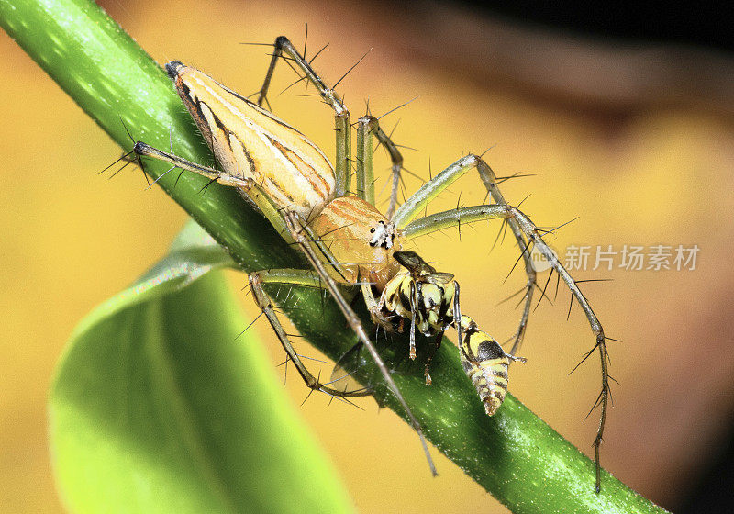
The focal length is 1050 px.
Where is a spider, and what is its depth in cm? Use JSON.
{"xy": [360, 227], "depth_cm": 3.0}
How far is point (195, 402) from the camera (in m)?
0.032
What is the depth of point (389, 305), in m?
0.028
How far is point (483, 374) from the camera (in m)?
0.025
